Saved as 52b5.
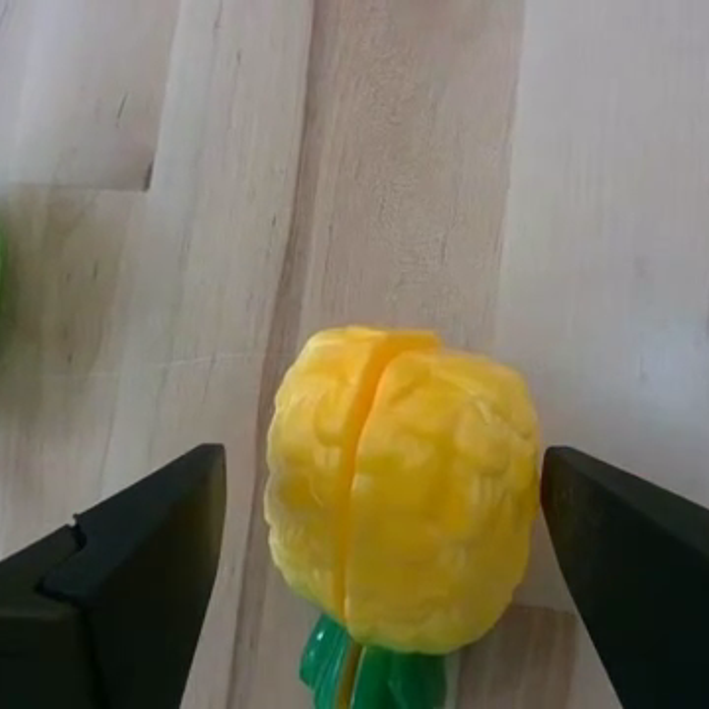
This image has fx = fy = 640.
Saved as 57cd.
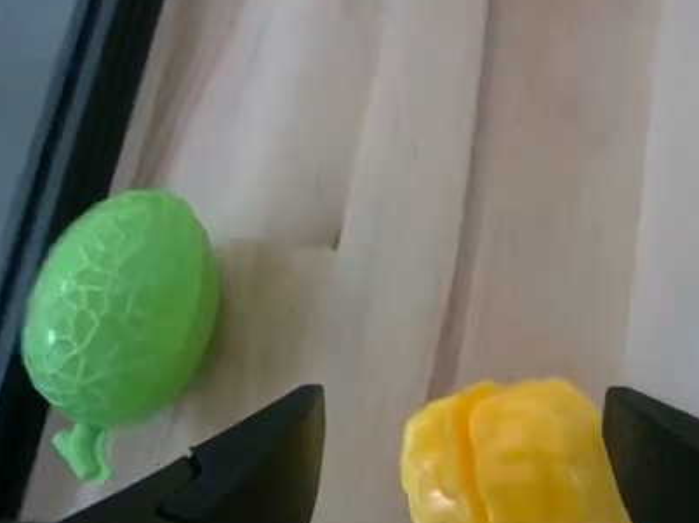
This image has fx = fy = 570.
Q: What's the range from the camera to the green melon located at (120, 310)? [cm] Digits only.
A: 14.3
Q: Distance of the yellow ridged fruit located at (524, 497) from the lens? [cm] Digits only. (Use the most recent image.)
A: 11.0
